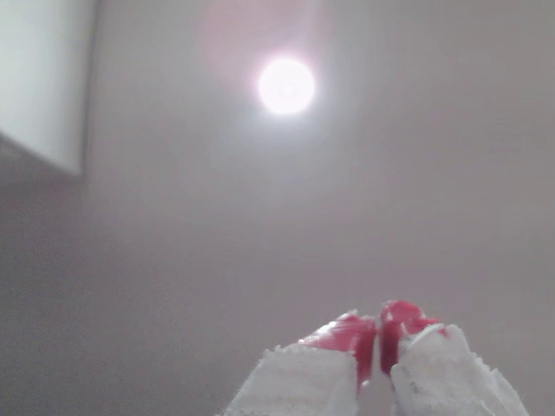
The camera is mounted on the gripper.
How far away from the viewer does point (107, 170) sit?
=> 96.7 centimeters
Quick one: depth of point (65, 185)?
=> 97.6 centimeters
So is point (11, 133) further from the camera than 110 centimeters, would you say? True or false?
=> false
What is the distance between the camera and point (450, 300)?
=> 85.1 centimeters
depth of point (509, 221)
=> 85.3 centimeters
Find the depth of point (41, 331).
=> 94.2 centimeters
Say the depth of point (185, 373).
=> 89.6 centimeters
